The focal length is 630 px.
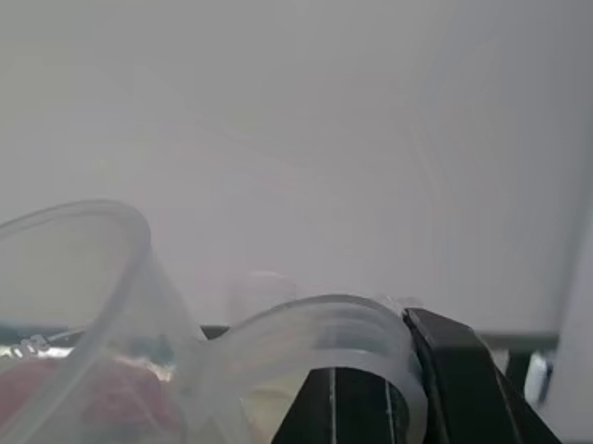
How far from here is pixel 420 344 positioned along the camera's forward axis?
79mm

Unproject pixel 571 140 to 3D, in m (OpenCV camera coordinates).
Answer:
(0.371, -0.109, 0.863)

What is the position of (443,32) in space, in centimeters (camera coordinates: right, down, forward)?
(18.2, -23.3, 80.5)

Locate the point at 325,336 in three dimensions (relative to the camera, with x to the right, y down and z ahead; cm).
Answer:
(0.4, 1.5, 8.0)

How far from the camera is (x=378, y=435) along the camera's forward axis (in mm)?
64

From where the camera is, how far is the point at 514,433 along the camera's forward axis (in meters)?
0.065

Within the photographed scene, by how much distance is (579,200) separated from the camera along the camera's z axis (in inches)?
35.19

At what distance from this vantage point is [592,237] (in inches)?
33.75

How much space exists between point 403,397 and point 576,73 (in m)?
0.872

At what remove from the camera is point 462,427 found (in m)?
0.065

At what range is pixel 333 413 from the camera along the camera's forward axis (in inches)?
2.63

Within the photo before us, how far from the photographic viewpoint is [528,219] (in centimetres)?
89.4

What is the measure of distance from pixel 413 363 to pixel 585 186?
2.963 feet

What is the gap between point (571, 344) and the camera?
891 mm
